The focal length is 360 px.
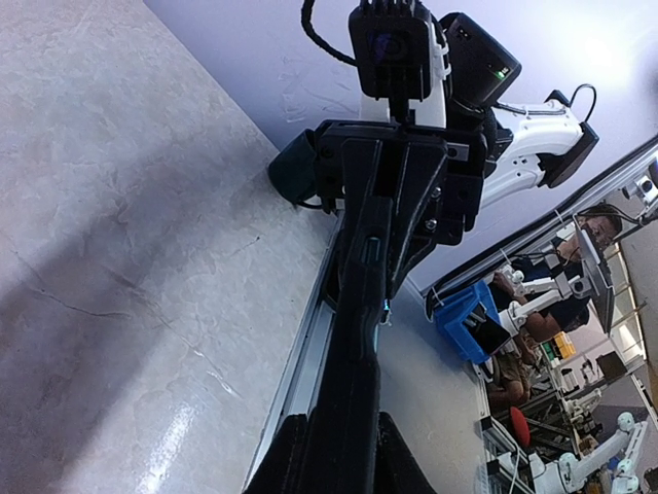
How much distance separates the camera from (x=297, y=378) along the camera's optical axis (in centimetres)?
34.6

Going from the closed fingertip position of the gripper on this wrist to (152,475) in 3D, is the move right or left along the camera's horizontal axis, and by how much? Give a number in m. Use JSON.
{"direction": "left", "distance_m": 0.114}

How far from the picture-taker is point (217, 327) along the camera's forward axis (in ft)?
0.992

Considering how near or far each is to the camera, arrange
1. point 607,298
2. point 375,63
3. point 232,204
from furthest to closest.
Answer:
point 607,298
point 232,204
point 375,63

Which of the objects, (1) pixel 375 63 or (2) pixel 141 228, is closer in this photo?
(1) pixel 375 63

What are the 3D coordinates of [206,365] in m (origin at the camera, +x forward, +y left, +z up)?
(0.270, 0.100, -0.095)

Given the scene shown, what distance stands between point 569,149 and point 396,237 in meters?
0.379

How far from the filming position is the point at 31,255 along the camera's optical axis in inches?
7.50

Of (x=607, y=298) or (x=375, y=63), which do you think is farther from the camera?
(x=607, y=298)

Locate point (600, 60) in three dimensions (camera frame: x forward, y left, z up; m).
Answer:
(0.503, -0.528, 0.365)

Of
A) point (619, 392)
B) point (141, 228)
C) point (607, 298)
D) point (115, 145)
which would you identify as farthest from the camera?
point (619, 392)

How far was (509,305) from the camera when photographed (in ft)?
4.021

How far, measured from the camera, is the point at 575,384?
2766mm

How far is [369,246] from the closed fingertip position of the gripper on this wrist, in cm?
6.1

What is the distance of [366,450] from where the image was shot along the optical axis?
0.062 meters

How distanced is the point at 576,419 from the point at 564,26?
326.4 centimetres

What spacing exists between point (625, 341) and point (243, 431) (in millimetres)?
4735

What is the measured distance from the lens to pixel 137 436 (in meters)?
0.189

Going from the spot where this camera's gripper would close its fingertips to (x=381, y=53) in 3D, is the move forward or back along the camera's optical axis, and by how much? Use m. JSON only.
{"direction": "forward", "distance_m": 0.050}

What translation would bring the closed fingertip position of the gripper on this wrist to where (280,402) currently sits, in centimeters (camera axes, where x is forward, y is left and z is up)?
(21.4, 4.7, -9.0)

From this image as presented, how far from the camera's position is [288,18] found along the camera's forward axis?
0.578 m

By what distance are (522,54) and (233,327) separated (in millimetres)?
654

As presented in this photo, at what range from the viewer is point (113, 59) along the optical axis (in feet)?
1.208

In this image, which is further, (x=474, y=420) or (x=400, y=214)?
(x=474, y=420)

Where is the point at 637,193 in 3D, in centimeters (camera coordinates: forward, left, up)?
(58.1, -66.4, 11.6)

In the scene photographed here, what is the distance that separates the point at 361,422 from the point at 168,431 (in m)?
0.205

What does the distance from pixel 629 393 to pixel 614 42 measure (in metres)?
3.259
